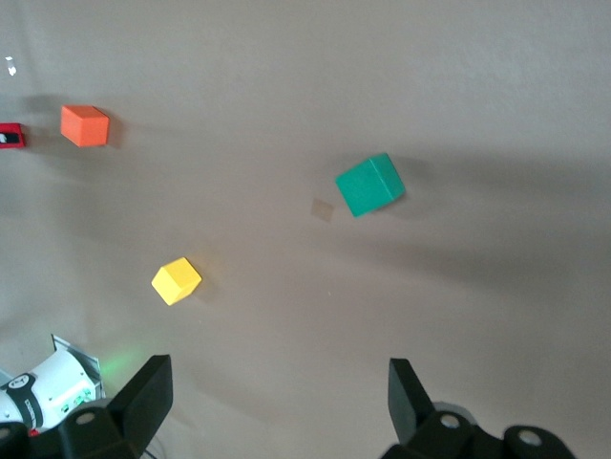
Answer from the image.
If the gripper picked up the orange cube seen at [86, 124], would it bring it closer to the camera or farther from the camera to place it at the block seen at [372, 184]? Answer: closer
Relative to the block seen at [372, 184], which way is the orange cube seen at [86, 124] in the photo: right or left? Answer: left
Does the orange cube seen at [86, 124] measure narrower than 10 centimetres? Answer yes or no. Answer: yes
